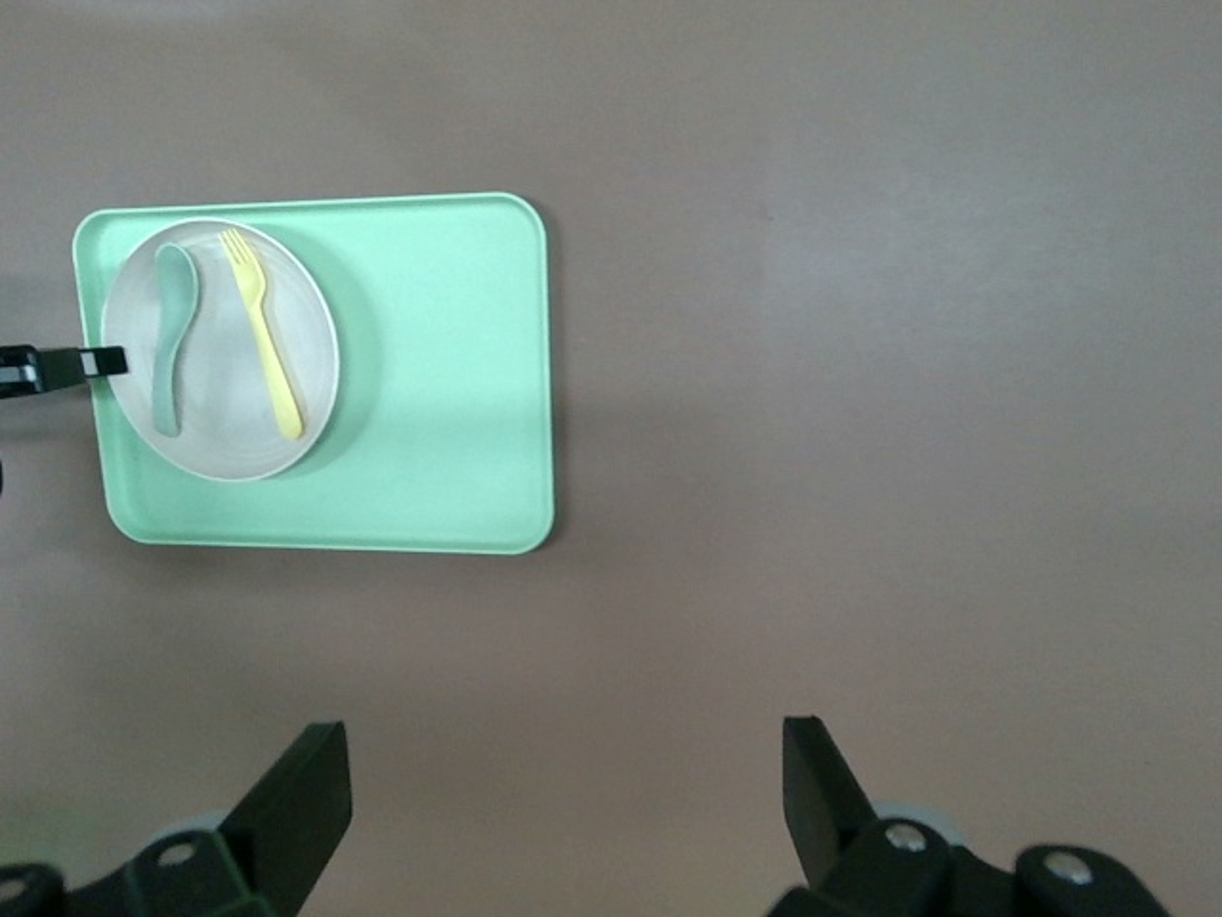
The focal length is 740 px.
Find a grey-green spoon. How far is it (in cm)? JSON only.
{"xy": [176, 268], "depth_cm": 56.5}
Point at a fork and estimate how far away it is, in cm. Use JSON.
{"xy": [249, 272], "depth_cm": 56.3}
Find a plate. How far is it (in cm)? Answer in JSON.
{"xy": [231, 440], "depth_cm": 59.5}
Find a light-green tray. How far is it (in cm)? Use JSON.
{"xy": [430, 459], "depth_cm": 57.6}
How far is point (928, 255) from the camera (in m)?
0.501
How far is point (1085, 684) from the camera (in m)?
0.537
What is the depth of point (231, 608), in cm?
62.9
